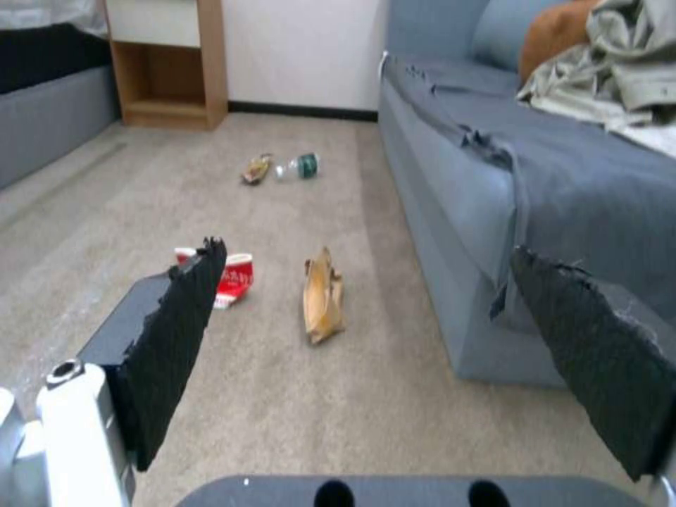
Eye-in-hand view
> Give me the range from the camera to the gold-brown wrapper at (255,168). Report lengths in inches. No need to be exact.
Depth: 50 in.
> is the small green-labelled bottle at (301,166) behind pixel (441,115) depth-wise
Yes.
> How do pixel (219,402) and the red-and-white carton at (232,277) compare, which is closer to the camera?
Pixel (219,402) is nearer the lens.
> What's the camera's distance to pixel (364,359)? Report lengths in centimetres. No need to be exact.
Close to 64 cm.
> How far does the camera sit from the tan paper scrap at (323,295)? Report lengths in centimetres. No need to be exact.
69 cm from the camera.
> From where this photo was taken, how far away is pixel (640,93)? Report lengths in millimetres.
I'd say 671 mm.
